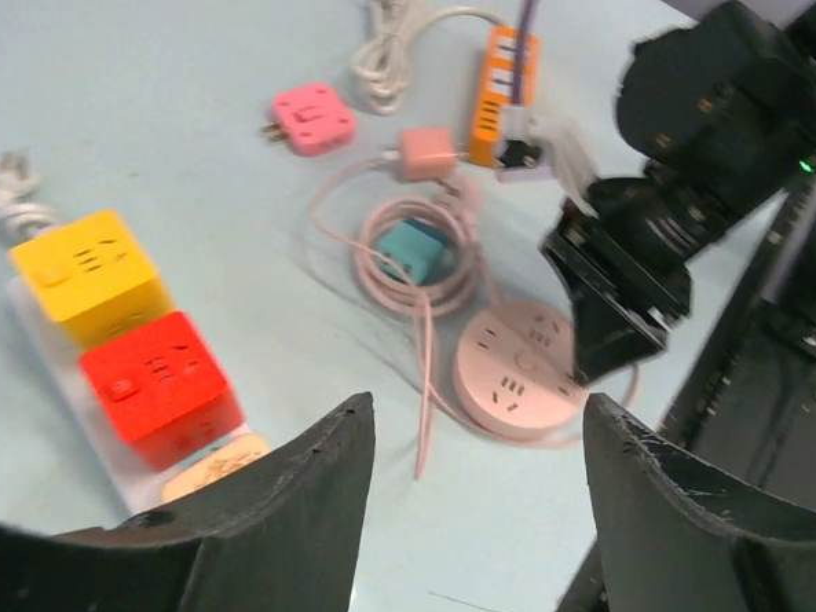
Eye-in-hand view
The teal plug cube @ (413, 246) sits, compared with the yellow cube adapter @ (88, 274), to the right in the photo.
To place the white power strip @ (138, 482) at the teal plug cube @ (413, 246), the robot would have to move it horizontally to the right in the image.
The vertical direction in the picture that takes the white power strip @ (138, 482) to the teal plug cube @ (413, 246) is up.
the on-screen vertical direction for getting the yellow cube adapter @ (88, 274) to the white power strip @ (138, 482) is down
